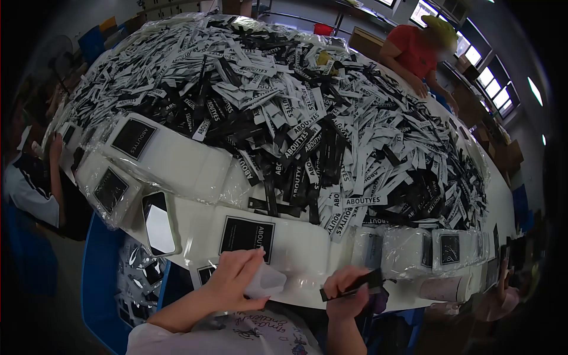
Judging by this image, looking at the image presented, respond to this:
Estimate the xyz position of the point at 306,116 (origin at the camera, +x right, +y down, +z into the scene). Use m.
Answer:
(0.061, -0.146, 0.423)

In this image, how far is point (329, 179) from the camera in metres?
0.416

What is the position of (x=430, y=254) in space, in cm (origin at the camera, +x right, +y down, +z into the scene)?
(39.7, 20.6, 32.4)

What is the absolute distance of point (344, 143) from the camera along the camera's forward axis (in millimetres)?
430

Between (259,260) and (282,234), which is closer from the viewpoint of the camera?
(259,260)

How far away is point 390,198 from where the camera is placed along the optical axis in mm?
384

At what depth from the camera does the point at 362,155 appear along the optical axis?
16.60 inches

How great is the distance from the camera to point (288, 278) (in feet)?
1.078

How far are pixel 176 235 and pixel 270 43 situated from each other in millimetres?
719

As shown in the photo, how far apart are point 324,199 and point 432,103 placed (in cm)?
101.3

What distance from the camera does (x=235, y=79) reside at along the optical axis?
431 mm

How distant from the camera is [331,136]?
0.442 m

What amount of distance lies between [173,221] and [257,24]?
978 mm

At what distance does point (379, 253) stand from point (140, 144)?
582mm

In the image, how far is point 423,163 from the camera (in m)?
0.387

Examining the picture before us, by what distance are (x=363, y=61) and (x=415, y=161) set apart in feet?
1.966

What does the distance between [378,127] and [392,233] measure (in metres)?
0.283

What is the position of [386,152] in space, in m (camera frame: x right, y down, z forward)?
(0.277, -0.063, 0.419)

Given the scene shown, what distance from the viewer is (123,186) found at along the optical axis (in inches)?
11.57
